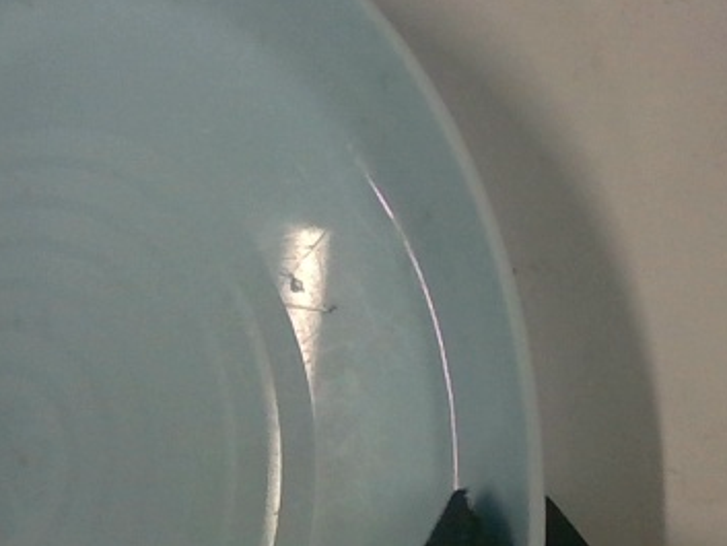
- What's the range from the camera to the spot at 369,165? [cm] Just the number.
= 11.1
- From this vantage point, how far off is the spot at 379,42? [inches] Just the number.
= 4.2
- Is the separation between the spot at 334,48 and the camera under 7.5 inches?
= yes
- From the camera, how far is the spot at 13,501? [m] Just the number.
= 0.126
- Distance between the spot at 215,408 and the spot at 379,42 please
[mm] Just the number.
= 54
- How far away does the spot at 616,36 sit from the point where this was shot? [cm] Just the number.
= 11.0
